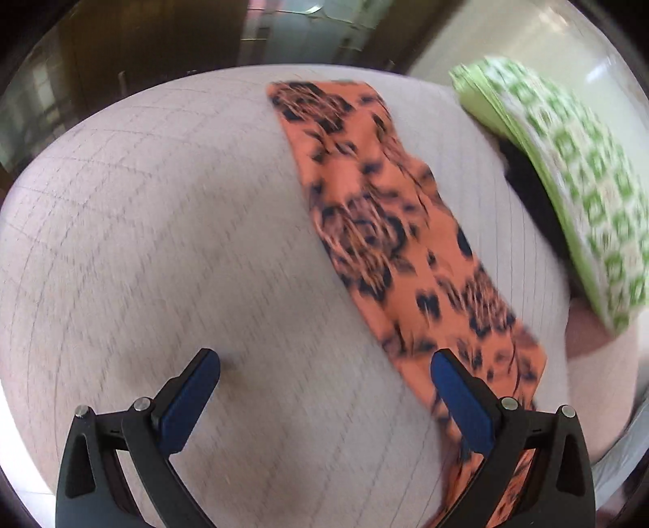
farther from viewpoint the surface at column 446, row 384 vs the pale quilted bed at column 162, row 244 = The pale quilted bed at column 162, row 244
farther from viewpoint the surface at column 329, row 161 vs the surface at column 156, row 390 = The surface at column 329, row 161
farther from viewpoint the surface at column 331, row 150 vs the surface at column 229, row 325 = The surface at column 331, row 150
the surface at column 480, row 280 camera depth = 20 centimeters
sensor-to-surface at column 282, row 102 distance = 17 centimeters
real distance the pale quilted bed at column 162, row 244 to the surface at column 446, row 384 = 16 centimeters
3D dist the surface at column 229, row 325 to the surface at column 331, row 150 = 14 centimeters
